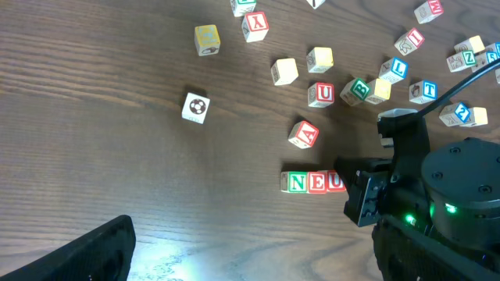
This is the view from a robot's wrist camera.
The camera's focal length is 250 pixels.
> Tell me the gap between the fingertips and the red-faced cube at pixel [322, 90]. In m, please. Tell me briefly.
Roughly 0.332 metres.
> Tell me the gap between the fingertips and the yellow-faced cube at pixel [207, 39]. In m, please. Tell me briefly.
Roughly 0.320 metres.
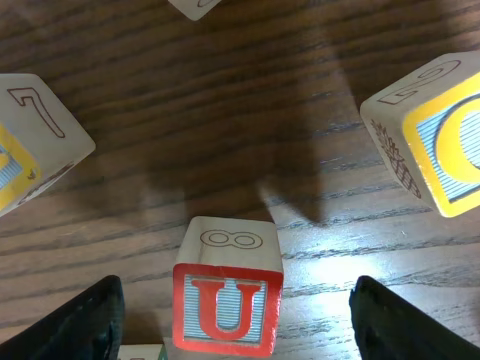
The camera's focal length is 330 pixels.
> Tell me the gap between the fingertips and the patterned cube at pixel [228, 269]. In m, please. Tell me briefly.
Roughly 0.013 metres.
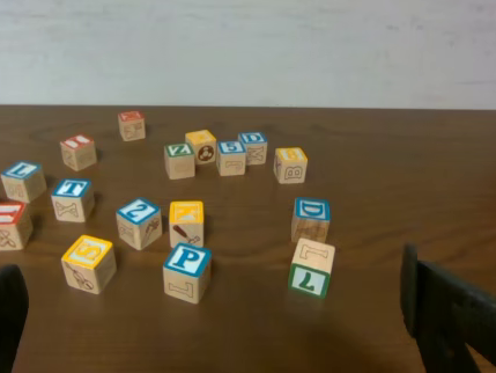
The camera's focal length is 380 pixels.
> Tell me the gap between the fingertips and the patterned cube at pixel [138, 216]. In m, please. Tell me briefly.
Roughly 0.248 metres.
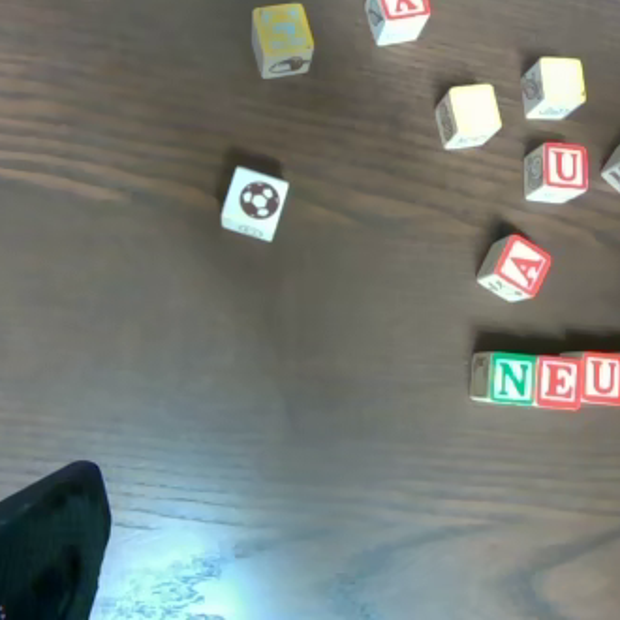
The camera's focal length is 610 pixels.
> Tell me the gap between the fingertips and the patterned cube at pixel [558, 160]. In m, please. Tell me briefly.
Roughly 0.331 metres.
